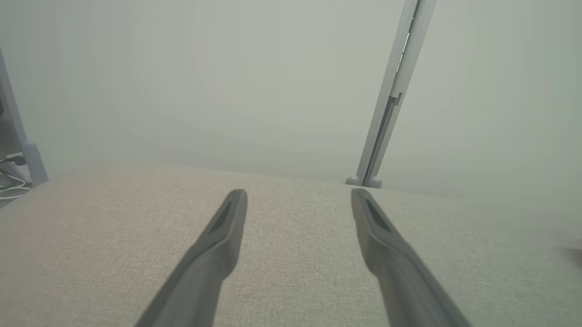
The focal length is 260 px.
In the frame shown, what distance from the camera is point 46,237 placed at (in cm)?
28.3

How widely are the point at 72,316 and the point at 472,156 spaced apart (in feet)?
3.145

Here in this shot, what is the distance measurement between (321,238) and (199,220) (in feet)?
0.509

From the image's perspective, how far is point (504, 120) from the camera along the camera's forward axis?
73.4 cm

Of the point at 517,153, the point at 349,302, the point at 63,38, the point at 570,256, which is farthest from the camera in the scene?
the point at 517,153

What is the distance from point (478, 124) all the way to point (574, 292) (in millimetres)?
573

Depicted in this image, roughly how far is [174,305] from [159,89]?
2.415ft

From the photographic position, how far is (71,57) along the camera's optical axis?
2.146 ft

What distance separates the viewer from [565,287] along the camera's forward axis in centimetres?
28.9

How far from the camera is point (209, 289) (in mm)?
71

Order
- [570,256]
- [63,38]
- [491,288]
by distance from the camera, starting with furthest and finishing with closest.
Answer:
[63,38] → [570,256] → [491,288]

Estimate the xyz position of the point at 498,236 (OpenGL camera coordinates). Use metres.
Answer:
(0.322, -0.112, -0.375)

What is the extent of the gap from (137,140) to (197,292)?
0.801 m

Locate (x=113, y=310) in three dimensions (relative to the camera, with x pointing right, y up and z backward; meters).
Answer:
(-0.148, -0.123, -0.215)

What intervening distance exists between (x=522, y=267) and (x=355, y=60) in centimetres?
55.1

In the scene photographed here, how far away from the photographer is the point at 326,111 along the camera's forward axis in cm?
72.3

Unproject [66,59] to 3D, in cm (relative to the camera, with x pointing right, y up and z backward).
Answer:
(-54.6, 25.4, -65.6)

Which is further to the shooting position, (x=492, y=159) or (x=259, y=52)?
(x=492, y=159)

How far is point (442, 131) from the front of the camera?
2.485 feet

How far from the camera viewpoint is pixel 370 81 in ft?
2.268

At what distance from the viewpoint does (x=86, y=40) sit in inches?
25.15

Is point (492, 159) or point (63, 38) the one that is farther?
point (492, 159)

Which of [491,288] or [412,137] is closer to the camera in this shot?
[491,288]
